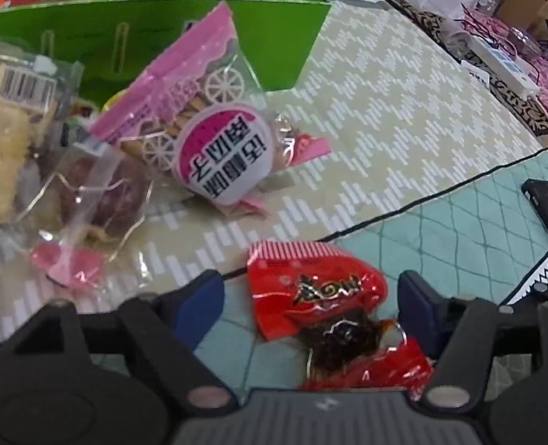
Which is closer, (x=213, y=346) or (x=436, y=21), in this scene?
(x=213, y=346)

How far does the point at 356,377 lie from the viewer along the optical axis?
0.15 metres

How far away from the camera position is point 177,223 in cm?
18.1

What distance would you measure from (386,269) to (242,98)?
11.0 centimetres

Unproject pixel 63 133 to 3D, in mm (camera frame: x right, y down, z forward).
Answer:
(-86, -33, 146)

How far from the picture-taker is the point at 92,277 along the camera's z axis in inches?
5.51

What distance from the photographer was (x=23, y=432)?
49 millimetres

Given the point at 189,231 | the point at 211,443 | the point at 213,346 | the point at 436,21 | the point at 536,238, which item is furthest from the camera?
the point at 436,21

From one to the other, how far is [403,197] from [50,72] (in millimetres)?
202

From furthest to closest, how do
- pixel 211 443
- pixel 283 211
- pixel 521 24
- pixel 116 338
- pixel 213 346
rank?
1. pixel 521 24
2. pixel 283 211
3. pixel 213 346
4. pixel 116 338
5. pixel 211 443

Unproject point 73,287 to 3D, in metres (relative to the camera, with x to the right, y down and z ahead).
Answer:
(-0.072, 0.024, 0.133)

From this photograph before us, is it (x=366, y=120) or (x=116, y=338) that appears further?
(x=366, y=120)

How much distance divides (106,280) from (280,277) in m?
0.07

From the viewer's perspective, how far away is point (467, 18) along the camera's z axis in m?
0.96

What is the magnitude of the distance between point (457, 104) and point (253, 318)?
0.31m

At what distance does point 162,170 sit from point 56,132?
48 mm

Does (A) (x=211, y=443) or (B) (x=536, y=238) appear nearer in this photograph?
(A) (x=211, y=443)

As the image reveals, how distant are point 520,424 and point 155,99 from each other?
0.532 ft

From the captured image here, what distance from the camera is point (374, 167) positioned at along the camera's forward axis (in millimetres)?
247

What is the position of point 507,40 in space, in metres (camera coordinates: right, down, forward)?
(0.672, -0.523, 0.958)

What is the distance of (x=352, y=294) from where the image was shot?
16.4 centimetres

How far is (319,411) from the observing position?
5.9 centimetres

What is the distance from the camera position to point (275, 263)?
0.17 metres
